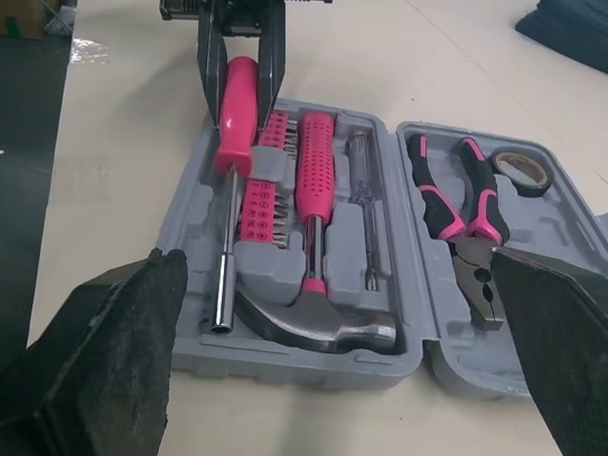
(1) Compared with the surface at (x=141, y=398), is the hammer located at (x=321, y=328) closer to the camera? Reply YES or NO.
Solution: NO.
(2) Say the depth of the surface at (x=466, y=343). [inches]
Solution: 7.9 inches.
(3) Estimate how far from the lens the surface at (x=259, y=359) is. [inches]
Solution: 6.7 inches.
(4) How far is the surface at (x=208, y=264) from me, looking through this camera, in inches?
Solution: 7.9 inches.
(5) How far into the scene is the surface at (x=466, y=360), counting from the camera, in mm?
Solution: 198 millimetres.
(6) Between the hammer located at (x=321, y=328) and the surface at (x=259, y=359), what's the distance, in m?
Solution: 0.028 metres.
